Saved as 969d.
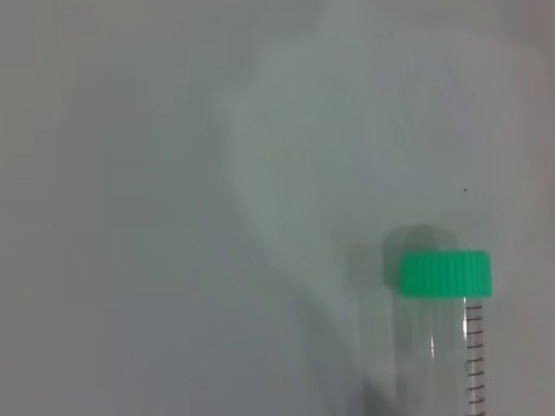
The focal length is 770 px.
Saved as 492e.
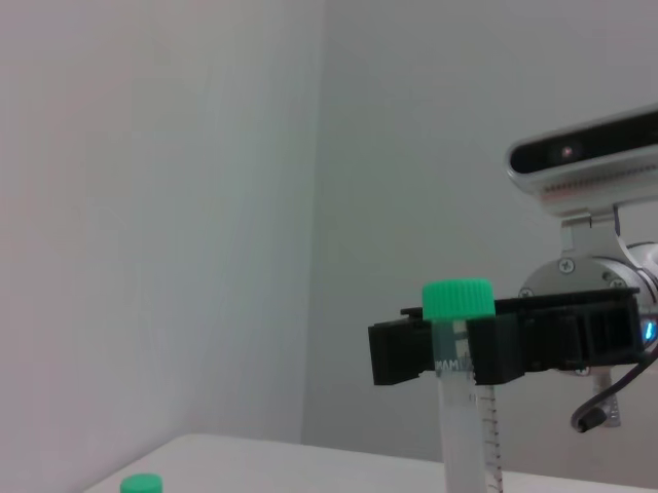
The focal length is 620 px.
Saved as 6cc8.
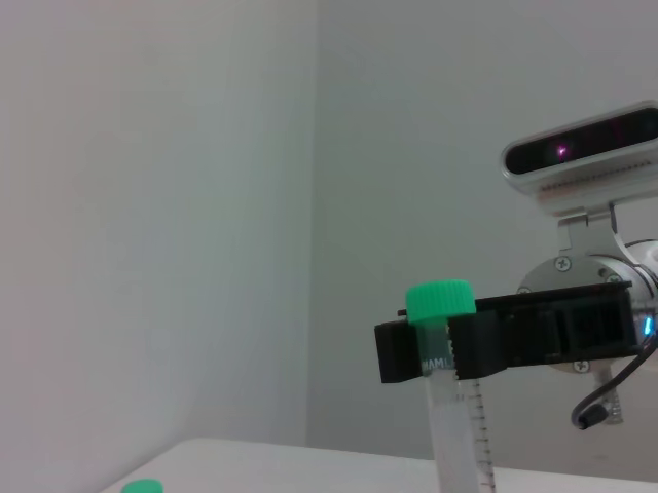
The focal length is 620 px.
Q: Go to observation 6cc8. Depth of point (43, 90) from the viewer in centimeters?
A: 56.6 centimeters
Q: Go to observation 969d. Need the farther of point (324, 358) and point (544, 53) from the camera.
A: point (544, 53)
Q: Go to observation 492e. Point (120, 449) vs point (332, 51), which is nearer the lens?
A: point (120, 449)
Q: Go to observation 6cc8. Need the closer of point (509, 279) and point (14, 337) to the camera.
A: point (14, 337)
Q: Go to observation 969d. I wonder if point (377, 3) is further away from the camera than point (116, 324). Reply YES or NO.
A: YES
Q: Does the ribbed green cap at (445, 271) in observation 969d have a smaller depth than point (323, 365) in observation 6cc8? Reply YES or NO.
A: YES
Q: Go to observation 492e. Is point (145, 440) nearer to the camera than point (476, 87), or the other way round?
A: point (145, 440)
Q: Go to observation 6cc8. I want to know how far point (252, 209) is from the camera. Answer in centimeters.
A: 91.2 centimeters
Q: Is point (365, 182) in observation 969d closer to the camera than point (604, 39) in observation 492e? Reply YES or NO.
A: YES
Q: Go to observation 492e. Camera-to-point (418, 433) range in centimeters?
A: 97.8 centimeters
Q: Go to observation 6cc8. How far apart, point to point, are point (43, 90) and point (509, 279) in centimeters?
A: 68.1 centimeters
